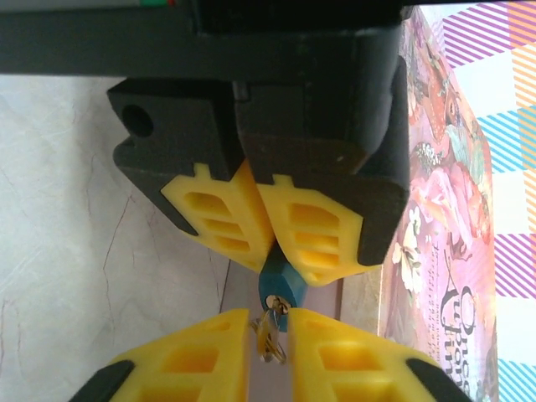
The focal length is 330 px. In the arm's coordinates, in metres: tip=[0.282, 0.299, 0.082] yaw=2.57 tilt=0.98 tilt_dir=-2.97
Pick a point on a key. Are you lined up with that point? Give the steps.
Key: at (268, 337)
Spot straight below the gripper: (151, 302)
Offset right in the picture ≈ 0.004 m
Offset up in the picture ≈ -0.005 m
Picture right, in the arm's axes = (cos(yaw), sin(yaw)) = (cos(2.57), sin(2.57)) = (-0.841, 0.541)
Picture up, in the arm's axes = (-sin(yaw), cos(yaw)) = (-0.541, -0.841)
Move = offset right × picture right + offset up × picture up = 0.004 × (-0.841, 0.541) + (-0.005) × (-0.541, -0.841) = (-0.001, 0.006) m
Target = tip + move = (0.282, 0.299) + (-0.001, 0.006) = (0.281, 0.305) m
Distance to move = √((-0.001)² + 0.006²) = 0.006 m
Lined up (within 0.02 m)? 0.006 < 0.02, so yes
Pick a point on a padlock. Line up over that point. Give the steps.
Padlock: at (277, 285)
Spot straight below the gripper: (151, 302)
Offset right in the picture ≈ 0.003 m
Offset up in the picture ≈ 0.012 m
Picture right, in the arm's axes = (cos(yaw), sin(yaw)) = (cos(2.57), sin(2.57)) = (-0.841, 0.541)
Picture up, in the arm's axes = (-sin(yaw), cos(yaw)) = (-0.541, -0.841)
Move = offset right × picture right + offset up × picture up = 0.003 × (-0.841, 0.541) + 0.012 × (-0.541, -0.841) = (-0.009, -0.008) m
Target = tip + move = (0.282, 0.299) + (-0.009, -0.008) = (0.273, 0.291) m
Distance to move = √((-0.009)² + (-0.008)²) = 0.012 m
Already lined up (within 0.02 m)? 0.012 < 0.02, so yes
